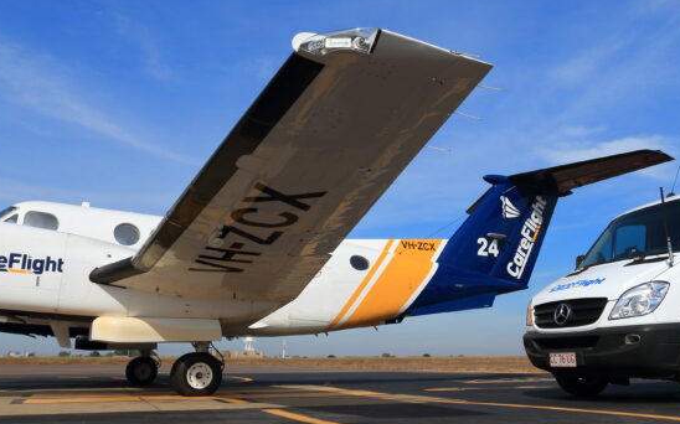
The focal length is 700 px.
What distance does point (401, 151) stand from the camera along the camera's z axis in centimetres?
722

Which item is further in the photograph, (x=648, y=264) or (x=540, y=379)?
(x=540, y=379)

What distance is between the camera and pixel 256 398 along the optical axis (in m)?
9.07

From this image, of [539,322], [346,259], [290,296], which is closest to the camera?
[539,322]

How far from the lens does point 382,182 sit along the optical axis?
7.88m

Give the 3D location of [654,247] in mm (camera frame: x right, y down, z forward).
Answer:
(3911, 438, 8456)

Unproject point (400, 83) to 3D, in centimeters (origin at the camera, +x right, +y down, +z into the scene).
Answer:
(53, -113, 606)

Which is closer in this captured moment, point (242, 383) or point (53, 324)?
point (53, 324)

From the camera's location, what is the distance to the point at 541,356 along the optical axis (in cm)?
840

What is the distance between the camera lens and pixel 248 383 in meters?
13.4

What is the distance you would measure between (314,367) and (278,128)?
22.3 meters

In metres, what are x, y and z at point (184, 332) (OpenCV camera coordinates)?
(-2.21, 1.72, 10.17)

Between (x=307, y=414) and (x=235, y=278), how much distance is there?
11.8 ft

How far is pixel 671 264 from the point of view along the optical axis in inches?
301

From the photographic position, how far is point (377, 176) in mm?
7760

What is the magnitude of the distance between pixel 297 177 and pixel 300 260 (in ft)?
7.02

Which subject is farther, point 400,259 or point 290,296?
point 400,259

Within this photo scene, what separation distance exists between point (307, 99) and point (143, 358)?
8.94 m

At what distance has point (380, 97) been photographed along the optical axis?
247 inches

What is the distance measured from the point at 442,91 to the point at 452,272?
7408mm

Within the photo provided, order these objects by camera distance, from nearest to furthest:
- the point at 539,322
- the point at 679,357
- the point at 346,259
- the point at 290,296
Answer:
the point at 679,357 < the point at 539,322 < the point at 290,296 < the point at 346,259

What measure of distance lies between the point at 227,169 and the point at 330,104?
161 centimetres

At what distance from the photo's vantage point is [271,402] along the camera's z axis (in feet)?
27.1
